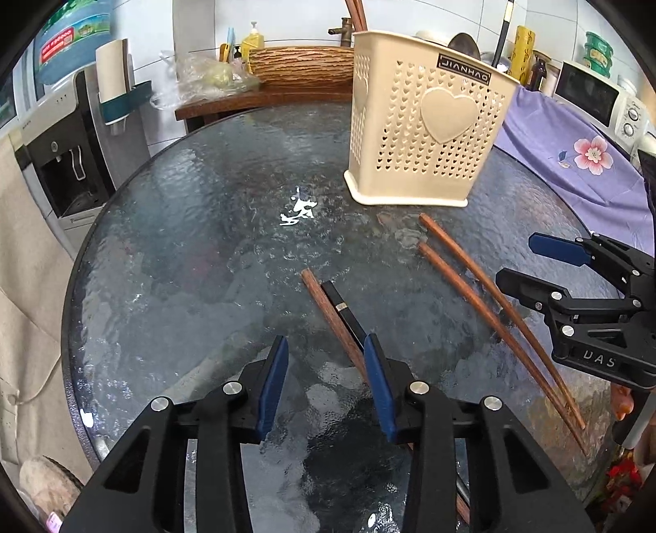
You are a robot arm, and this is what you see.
Judging from the image, how far is the cream perforated utensil holder at pixel (426, 135) from the black chopstick at pixel (344, 312)?
=> 15.8 centimeters
how far away is the point at (477, 391) from the camera in this shot
=> 12.5 centimeters
closer to camera: the black chopstick at pixel (344, 312) or the cream perforated utensil holder at pixel (426, 135)?
=> the black chopstick
Which is nearest the camera out of the point at (509, 270) and the point at (397, 275)?
=> the point at (509, 270)
Can you tell how far the point at (354, 401) is from the camera?
=> 12.4 centimeters
Along the viewing direction, how far away is the point at (357, 213)?
=> 21.9 centimeters
